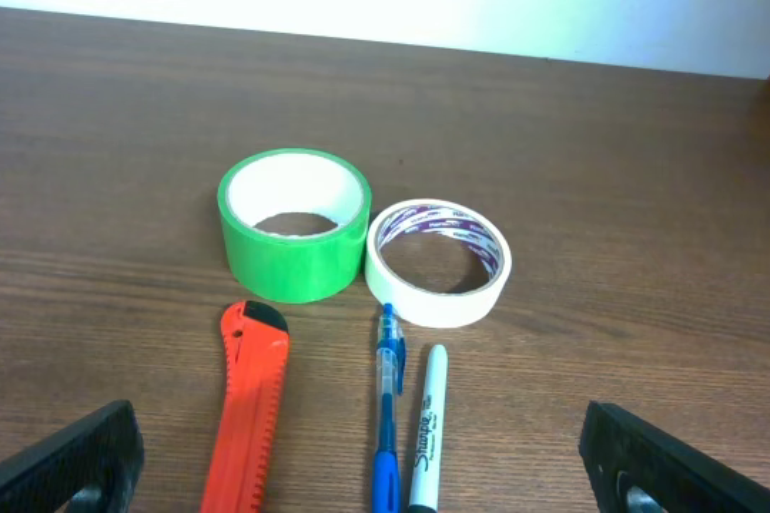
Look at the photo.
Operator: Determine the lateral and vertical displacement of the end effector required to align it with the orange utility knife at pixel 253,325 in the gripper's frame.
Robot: Shift 6.1 centimeters to the left and 6.6 centimeters down.
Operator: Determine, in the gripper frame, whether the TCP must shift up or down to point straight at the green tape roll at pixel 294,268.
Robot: In the tool frame, pointing straight at the green tape roll at pixel 294,268 requires the gripper to move down.
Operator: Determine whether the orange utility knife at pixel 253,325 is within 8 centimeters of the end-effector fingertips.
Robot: No.
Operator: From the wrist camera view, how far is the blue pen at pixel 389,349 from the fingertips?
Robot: Around 16.1 centimeters, I'd say.
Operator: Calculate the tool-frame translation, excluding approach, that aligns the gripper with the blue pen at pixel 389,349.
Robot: To line the gripper up with the blue pen at pixel 389,349 in its own frame, it should move 1.3 centimeters to the right and 8.2 centimeters down.
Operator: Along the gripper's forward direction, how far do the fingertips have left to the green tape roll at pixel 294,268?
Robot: Looks like 15.8 centimeters.
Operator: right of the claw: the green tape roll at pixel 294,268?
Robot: No.
